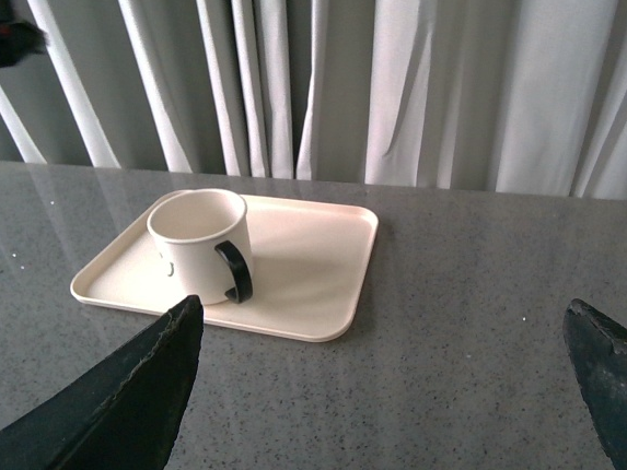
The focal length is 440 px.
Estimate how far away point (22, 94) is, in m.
0.667
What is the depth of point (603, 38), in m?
0.461
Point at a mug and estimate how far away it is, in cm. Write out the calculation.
Pixel: (198, 228)
Edges: (194, 190), (206, 304)
Apparent size = √((206 - 194)² + (304 - 190)²) = 115 px
Physical size ≈ 11.8 cm
Depth = focal length × physical size / apparent size = 440 × 11.8 / 115 = 45.1 cm
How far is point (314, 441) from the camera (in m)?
0.318
